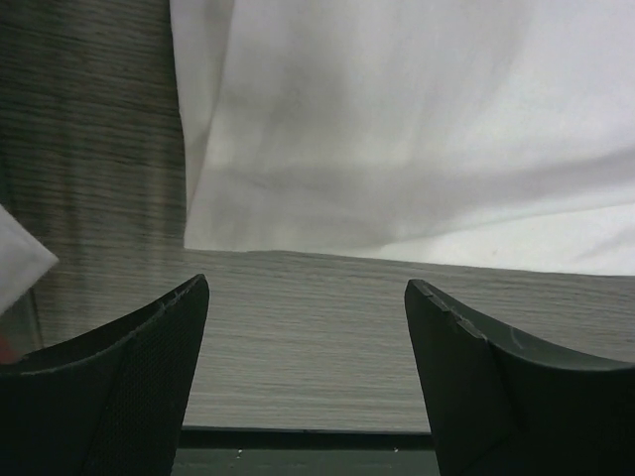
Q: I need to center on the white cloth at (417, 128). Shift left or right?
A: Right
Q: From the fingertips, how far forward (along the gripper axis) is the white cloth at (417, 128) (m)?
A: Roughly 0.053 m
